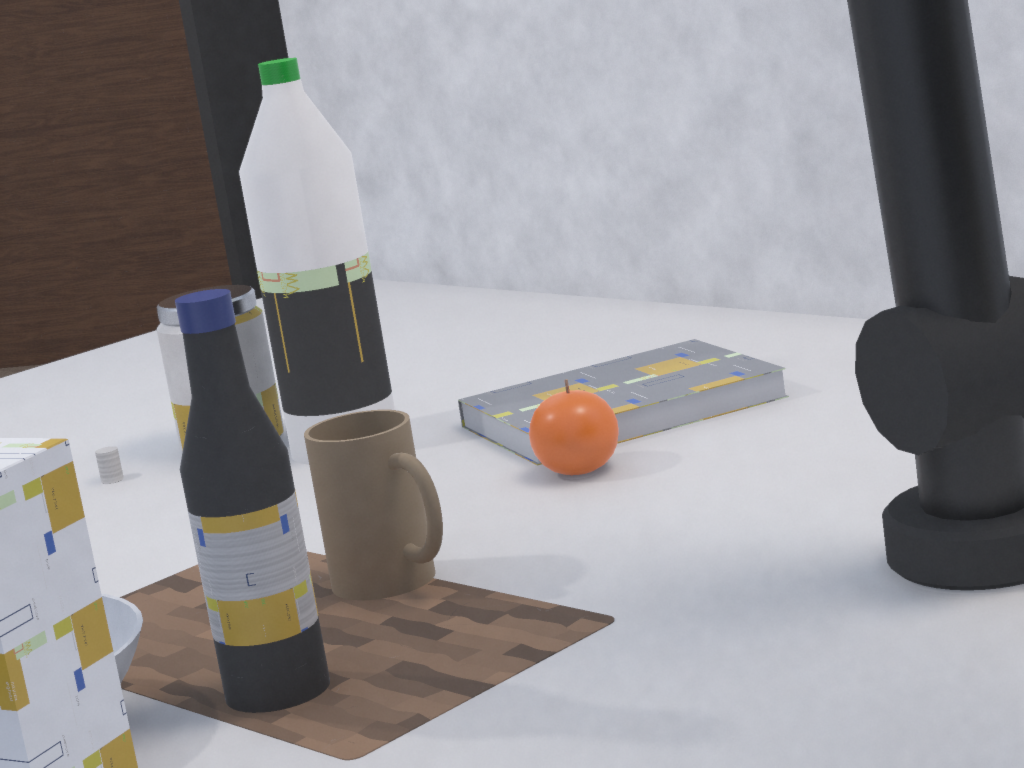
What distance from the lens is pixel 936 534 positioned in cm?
114.6

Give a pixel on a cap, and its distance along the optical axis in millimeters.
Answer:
(109,465), 1630 millimeters

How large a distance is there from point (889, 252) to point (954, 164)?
66 millimetres

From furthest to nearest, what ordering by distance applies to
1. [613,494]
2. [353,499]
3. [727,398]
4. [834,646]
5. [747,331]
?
1. [747,331]
2. [727,398]
3. [613,494]
4. [353,499]
5. [834,646]

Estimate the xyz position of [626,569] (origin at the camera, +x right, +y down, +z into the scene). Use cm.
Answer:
(7.1, 11.5, 126.4)

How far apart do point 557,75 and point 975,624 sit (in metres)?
1.01

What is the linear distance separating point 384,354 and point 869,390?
0.54 m

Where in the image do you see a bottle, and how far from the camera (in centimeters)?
(245,523), 109.9 centimeters

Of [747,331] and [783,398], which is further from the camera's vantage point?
[747,331]

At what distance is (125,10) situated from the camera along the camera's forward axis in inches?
192.60

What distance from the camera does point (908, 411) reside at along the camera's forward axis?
3.755ft

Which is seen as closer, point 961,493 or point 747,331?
point 961,493

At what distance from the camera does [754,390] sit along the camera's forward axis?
61.89 inches

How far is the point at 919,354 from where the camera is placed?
3.682ft

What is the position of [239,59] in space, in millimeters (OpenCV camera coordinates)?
(-336, -400, 2509)

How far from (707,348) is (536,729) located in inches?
26.41

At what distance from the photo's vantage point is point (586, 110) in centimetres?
197.4

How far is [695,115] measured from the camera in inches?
73.60

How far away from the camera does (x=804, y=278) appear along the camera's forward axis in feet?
5.99
